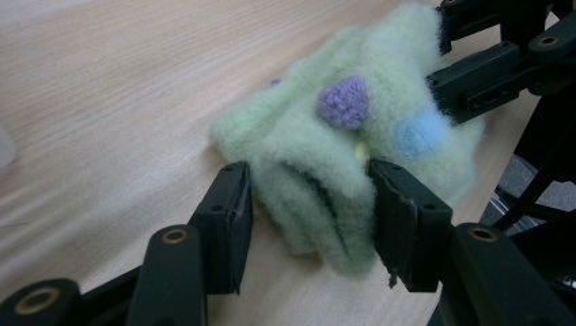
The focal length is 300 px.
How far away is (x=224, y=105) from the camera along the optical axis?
0.410ft

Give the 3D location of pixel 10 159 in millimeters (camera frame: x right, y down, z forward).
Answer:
(-82, -1, 86)

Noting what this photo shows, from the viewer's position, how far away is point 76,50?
0.366 feet

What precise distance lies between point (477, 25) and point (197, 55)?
5.33 inches

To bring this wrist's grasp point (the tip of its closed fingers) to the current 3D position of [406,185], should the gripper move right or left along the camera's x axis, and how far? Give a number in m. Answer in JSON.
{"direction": "right", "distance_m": 0.021}

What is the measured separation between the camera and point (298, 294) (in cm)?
10.5

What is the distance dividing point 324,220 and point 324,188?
0.034 feet

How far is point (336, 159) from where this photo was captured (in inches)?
3.17

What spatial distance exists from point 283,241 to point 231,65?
3.19 inches

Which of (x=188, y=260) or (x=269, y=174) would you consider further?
(x=269, y=174)

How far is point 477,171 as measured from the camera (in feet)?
0.540

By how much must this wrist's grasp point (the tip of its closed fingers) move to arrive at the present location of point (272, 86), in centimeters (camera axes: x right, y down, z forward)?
(-1.6, -4.1, 1.3)

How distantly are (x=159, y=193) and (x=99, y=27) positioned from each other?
75mm

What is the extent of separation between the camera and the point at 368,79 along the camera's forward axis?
0.096m

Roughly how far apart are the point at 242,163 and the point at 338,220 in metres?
0.034

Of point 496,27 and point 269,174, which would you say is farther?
point 496,27

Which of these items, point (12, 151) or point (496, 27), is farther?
point (496, 27)

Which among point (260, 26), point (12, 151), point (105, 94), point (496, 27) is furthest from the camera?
point (496, 27)

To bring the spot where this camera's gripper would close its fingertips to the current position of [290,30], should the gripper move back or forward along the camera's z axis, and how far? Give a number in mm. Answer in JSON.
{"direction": "forward", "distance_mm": 43}

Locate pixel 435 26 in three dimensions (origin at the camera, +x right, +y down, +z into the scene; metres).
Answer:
(0.064, -0.059, 0.127)

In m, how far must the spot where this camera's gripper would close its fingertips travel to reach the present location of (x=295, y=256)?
0.028

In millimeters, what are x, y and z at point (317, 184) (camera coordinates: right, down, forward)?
(8, 6, 86)

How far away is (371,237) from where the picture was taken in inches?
3.45

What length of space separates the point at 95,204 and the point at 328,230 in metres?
0.074

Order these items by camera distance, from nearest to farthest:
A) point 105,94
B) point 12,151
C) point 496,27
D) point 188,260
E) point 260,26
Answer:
point 188,260, point 12,151, point 105,94, point 260,26, point 496,27

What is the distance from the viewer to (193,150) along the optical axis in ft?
0.369

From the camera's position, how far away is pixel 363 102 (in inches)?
3.58
